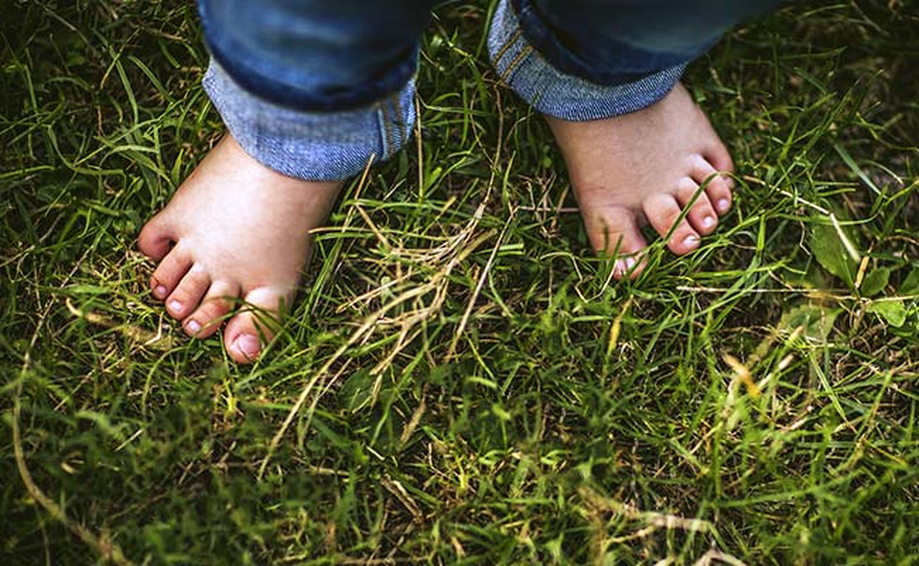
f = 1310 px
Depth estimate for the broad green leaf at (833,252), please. 54.9 cm.
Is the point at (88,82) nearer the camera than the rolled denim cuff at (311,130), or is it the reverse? The rolled denim cuff at (311,130).
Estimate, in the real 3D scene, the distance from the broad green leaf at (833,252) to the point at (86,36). 33.1 cm.
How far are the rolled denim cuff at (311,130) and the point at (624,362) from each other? 15.5 cm.
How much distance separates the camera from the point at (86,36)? 56.2 cm.
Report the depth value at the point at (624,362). 52.3 cm.
